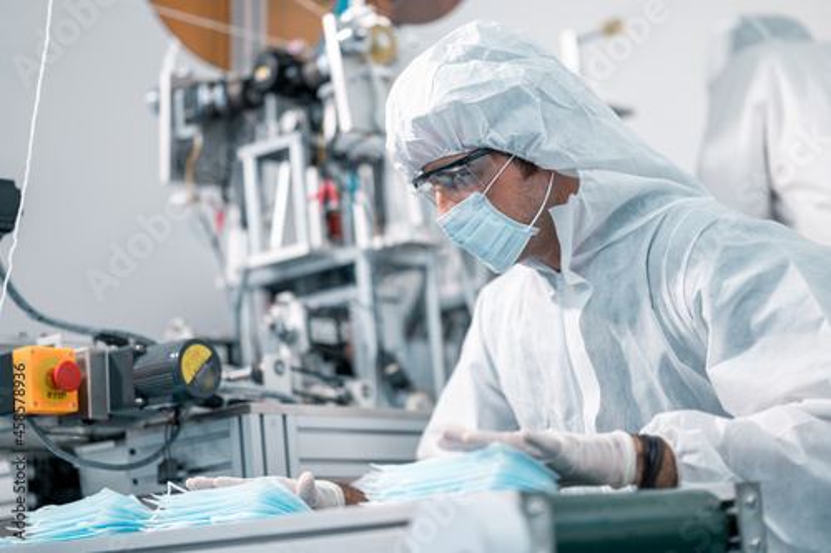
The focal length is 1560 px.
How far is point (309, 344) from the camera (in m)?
2.75
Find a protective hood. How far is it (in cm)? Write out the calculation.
Location: (531, 128)
Endpoints: (408, 68), (707, 195)
Size in pixels = sqrt((707 - 408)^2 + (195 - 68)^2) = 325 px
Actual size: about 38.5 cm
Depth = focal length * actual size / size in pixels = 1560 * 38.5 / 325 = 184.8 cm
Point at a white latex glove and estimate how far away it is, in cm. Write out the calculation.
Location: (560, 452)
Endpoints: (439, 434), (635, 464)
Size in pixels = sqrt((635 - 439)^2 + (464 - 434)^2) = 198 px
Actual size: about 17.8 cm
Depth = focal length * actual size / size in pixels = 1560 * 17.8 / 198 = 140.2 cm
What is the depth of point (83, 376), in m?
1.85
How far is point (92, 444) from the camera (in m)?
2.11
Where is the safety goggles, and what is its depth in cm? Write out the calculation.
Location: (456, 176)
Endpoints: (417, 191), (494, 163)
Size in pixels = sqrt((494 - 417)^2 + (191 - 163)^2) = 82 px
Actual size: about 9.9 cm
Depth = focal length * actual size / size in pixels = 1560 * 9.9 / 82 = 188.3 cm
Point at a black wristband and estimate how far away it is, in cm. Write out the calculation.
Location: (650, 459)
Endpoints: (649, 487), (652, 435)
Size in pixels = sqrt((652 - 649)^2 + (487 - 435)^2) = 52 px
Actual size: about 4.9 cm
Depth = focal length * actual size / size in pixels = 1560 * 4.9 / 52 = 147.0 cm
